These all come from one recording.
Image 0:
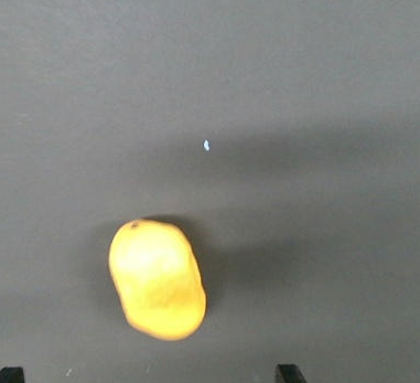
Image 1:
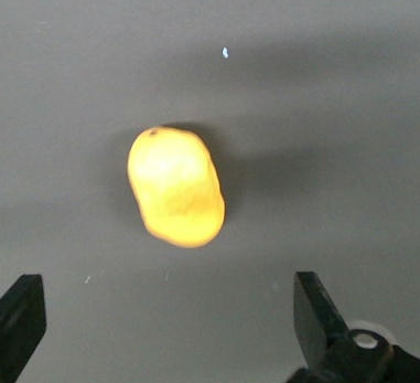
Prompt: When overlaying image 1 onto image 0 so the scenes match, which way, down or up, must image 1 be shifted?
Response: Down

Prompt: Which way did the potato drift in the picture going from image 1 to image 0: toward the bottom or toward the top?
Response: Toward the bottom

